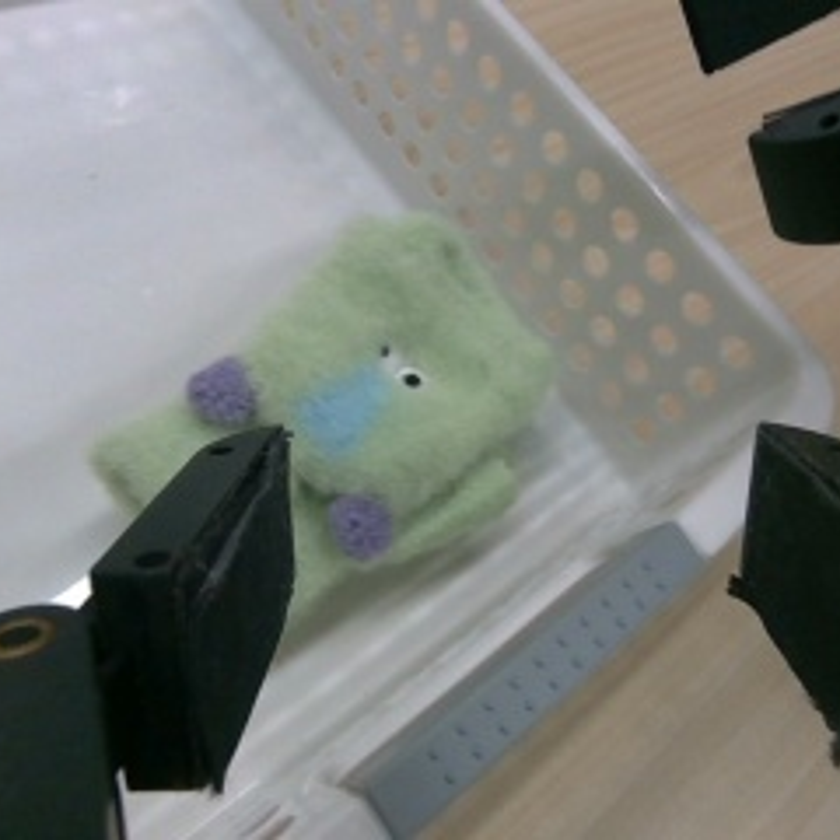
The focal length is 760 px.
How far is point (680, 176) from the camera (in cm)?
33.2
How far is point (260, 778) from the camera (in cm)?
18.4
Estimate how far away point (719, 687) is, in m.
0.23
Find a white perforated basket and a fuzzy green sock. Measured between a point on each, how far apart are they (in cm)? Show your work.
White perforated basket: pixel (43, 183), depth ~ 23.7 cm
Fuzzy green sock: pixel (393, 362), depth ~ 19.9 cm
Offset in the image plane ~ 12.8 cm
Depth offset = 23.7 - 19.9 = 3.8 cm
Distance = sqrt(offset in the image plane**2 + depth offset**2) = sqrt(12.8**2 + 3.8**2) = 13.4 cm
